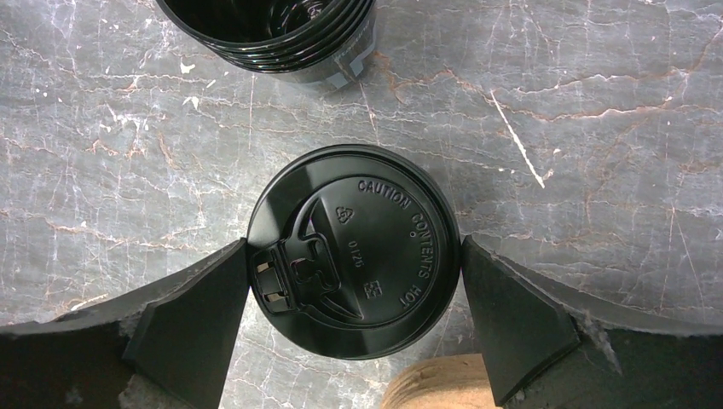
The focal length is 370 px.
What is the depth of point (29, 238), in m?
0.285
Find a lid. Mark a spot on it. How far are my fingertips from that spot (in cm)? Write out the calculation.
Where the fingertips would meet: pixel (355, 247), depth ≈ 15.0 cm
Lid: pixel (352, 251), depth ≈ 14.0 cm
Ahead = object depth − fingertip depth = 14.0 − 15.0 = -1.0 cm
Right of the fingertips ≈ -0.1 cm
Down from the fingertips ≈ 0.1 cm
Distance = √(ahead² + right² + down²) = √((-1.0)² + (-0.1)² + 0.1²) = 1.0 cm
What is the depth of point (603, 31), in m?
0.221
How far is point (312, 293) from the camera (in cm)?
14.2
